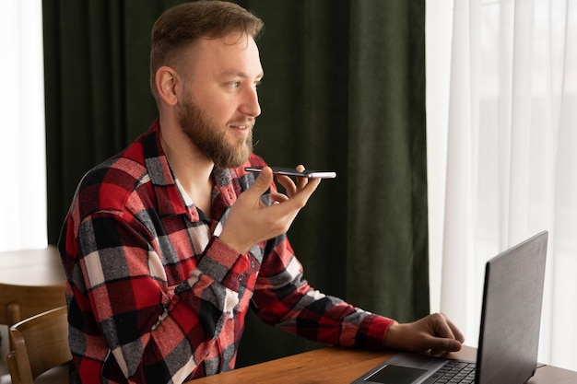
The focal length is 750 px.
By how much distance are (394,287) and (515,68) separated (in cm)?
74

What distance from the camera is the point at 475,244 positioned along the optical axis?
214 cm

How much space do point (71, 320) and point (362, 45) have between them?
123 cm

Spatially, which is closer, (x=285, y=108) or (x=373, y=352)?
(x=373, y=352)

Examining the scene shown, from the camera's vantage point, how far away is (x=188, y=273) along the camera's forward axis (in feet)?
4.98

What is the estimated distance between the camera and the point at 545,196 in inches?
77.5

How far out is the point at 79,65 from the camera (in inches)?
129

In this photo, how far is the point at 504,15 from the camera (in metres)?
2.01

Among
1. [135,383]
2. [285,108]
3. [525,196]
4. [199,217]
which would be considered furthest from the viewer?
[285,108]

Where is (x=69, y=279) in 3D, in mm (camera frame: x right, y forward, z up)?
(-431, 1477, -172)

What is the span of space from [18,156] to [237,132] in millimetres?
2282

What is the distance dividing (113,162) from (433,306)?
1.17 meters

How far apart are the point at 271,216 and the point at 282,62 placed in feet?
4.17

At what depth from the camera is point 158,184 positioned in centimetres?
151

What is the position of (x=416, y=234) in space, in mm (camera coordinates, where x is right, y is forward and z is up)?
(382, 2242, -127)

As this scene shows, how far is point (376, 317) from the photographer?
1.60 m

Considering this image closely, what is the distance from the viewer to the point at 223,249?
1374 millimetres

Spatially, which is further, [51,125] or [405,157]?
[51,125]

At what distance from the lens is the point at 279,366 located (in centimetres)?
144

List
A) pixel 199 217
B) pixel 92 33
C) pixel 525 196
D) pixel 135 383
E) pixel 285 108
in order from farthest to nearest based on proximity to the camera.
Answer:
pixel 92 33
pixel 285 108
pixel 525 196
pixel 199 217
pixel 135 383

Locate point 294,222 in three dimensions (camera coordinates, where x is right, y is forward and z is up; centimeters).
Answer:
(2, 258, -10)

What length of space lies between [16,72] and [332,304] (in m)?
2.43
